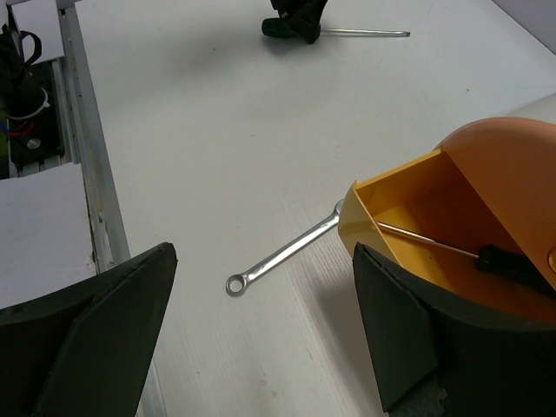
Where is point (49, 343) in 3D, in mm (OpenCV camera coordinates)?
(-46, 26, 67)

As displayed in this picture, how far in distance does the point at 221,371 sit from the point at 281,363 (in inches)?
2.52

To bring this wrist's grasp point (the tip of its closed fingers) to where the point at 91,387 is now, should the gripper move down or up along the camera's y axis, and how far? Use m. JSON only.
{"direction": "down", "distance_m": 0.026}

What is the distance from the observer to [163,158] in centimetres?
47.8

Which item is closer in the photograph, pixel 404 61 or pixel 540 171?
pixel 540 171

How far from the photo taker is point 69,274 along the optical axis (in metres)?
0.403

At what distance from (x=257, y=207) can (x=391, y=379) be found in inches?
13.60

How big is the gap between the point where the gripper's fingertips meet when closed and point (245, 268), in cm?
25.9

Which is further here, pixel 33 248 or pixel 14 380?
pixel 33 248

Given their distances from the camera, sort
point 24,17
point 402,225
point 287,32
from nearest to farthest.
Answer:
point 402,225 < point 287,32 < point 24,17

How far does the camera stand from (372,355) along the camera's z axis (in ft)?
0.399

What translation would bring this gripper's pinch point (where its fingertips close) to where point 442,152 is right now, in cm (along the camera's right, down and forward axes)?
(13.1, -6.3, 10.8)

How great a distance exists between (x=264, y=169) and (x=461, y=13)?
0.463 metres

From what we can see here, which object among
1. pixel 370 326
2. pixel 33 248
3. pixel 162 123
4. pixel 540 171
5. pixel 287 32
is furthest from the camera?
pixel 287 32

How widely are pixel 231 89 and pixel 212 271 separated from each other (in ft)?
0.956

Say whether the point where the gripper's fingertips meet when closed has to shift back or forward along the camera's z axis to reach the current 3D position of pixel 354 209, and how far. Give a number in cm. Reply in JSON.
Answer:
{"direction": "forward", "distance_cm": 10.3}

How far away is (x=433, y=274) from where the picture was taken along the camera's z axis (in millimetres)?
289

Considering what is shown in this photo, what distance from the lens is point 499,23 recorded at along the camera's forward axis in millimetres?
572

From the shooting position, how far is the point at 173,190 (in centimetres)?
45.3

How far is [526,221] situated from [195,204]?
0.352 metres

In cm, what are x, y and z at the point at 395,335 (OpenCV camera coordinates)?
(3.4, 3.5, 9.8)

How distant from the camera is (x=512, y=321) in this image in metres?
0.070

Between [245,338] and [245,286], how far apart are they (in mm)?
56

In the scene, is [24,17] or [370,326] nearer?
[370,326]

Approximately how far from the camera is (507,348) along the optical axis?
0.051 m

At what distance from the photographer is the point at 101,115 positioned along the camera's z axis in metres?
0.520

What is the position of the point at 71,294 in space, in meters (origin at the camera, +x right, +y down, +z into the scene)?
(-0.054, 0.021, 0.088)
